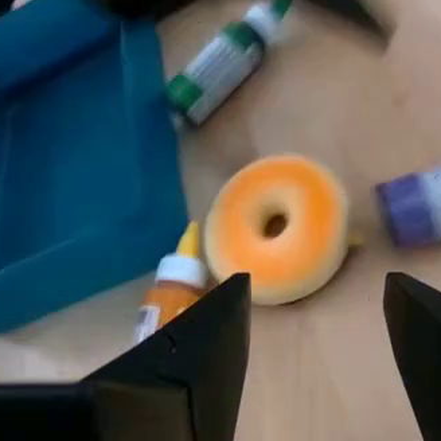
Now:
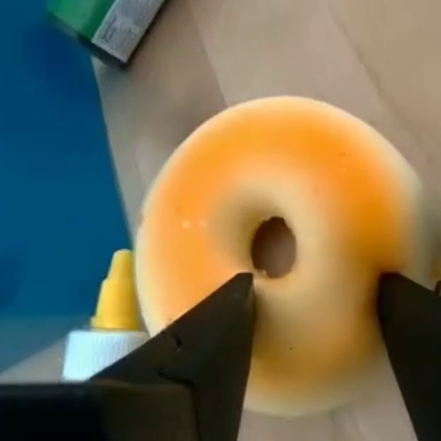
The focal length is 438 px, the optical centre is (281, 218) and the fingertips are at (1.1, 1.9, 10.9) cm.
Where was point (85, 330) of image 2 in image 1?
[172, 255]
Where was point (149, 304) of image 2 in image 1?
[210, 248]
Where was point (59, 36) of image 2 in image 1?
[163, 106]
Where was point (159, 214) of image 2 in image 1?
[221, 206]
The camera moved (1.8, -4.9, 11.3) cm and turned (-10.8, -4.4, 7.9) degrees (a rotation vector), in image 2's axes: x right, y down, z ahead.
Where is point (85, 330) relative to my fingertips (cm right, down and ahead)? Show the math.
Same point in image 1: (172, 255)
Lens distortion: small
With the camera's turn undone = (172, 255) rotated by (10.8, 4.4, -7.9) degrees = (208, 185)
Disparity in y = 185 - 330 = -145 px
Pixels from centre = 185 - 218 = -33 px
Depth = (focal length × move down - pixels from centre × move ahead) / disparity = (438 × (-4.9) - (-33) × 11.3) / (-145) = (-2146.2 - (-372.9)) / (-145) = -1773.3 / (-145) = 12.2 cm
Right of the camera = (x - centre x) × depth / focal length = (85 - 281) × 12.2 / 438 = -5.5 cm
Down from the camera = (y - centre y) × depth / focal length = (330 - 218) × 12.2 / 438 = 3.1 cm
From the fingertips = (right, down, depth) - fingertips = (-5.5, 3.1, 12.2) - (1.1, 1.9, 10.9) = (-6.6, 1.2, 1.3) cm
Between the fingers? no
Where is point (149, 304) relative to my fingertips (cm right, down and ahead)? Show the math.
Same point in image 1: (210, 248)
Lens distortion: small
With the camera's turn undone = (210, 248) rotated by (10.8, 4.4, -7.9) degrees = (243, 173)
Disparity in y = 173 - 304 = -131 px
Pixels from centre = 173 - 218 = -45 px
Depth = (focal length × move down - pixels from centre × move ahead) / disparity = (438 × (-4.9) - (-45) × 11.3) / (-131) = (-2146.2 - (-508.5)) / (-131) = -1637.7 / (-131) = 12.5 cm
Right of the camera = (x - centre x) × depth / focal length = (149 - 281) × 12.5 / 438 = -3.8 cm
Down from the camera = (y - centre y) × depth / focal length = (304 - 218) × 12.5 / 438 = 2.5 cm
From the fingertips = (right, down, depth) - fingertips = (-3.8, 2.5, 12.5) - (1.1, 1.9, 10.9) = (-4.9, 0.6, 1.6) cm
Between the fingers? maybe
